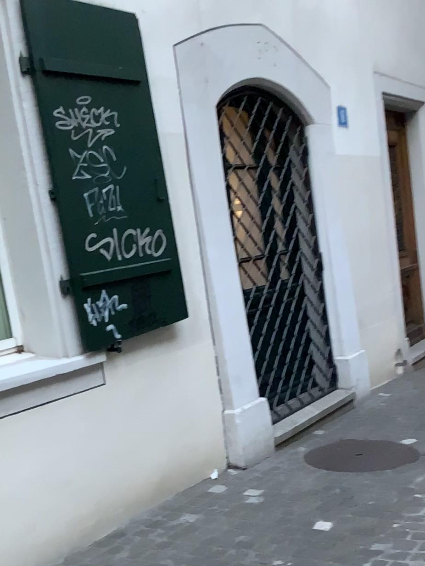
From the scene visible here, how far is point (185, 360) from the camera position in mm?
4254

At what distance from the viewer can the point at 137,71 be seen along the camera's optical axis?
13.0 feet

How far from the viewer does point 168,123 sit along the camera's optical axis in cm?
425

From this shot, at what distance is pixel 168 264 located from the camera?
4052 mm

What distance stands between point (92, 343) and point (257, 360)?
149cm

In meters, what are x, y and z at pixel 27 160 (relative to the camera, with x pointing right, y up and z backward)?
(-0.85, 0.56, -3.48)

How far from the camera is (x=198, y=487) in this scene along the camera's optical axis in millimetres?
4149

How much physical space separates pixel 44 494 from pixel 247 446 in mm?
1594

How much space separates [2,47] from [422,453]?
3.21 metres

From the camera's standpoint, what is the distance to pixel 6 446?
3195 mm

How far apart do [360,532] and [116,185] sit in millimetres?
2074

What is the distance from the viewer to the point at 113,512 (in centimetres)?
367

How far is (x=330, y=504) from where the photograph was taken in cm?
368

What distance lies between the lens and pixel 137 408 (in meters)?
3.90

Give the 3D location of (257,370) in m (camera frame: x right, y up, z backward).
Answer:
(0.30, -0.58, -4.80)

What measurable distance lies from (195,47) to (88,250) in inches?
63.9

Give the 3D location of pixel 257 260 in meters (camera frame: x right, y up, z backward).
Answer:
(0.30, 0.15, -4.91)
